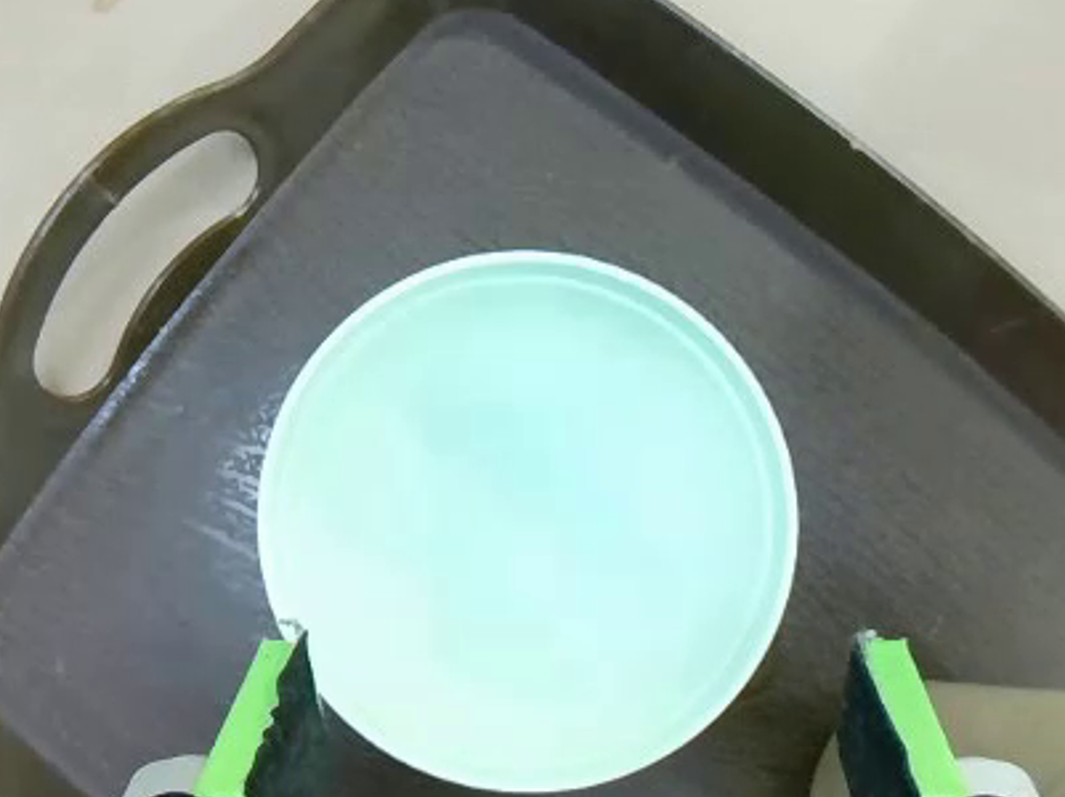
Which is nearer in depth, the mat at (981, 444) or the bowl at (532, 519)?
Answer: The bowl
